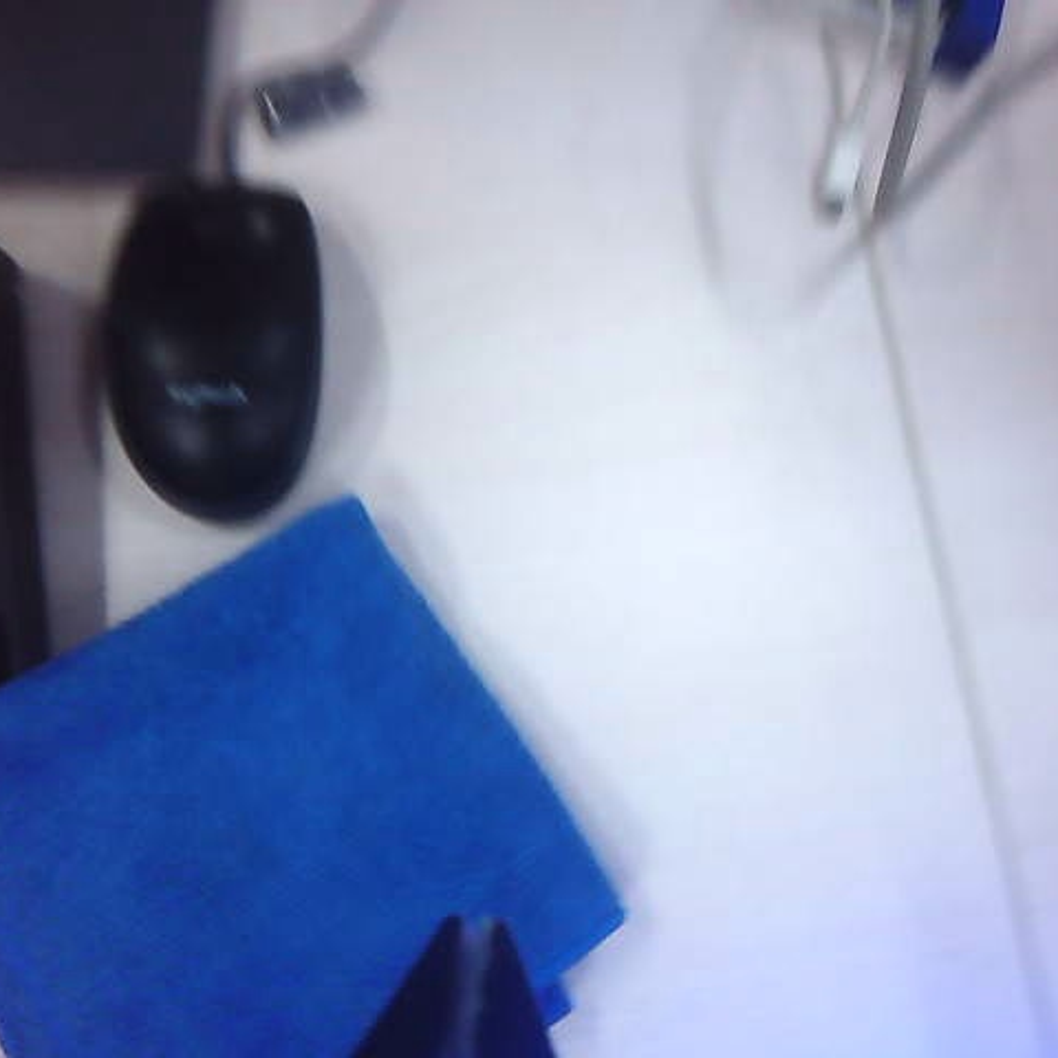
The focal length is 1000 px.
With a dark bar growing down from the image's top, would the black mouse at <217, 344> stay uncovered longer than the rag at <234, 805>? No
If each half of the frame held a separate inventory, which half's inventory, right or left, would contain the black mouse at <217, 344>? Left
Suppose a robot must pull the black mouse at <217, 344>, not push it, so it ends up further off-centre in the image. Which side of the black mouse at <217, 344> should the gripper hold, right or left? Left
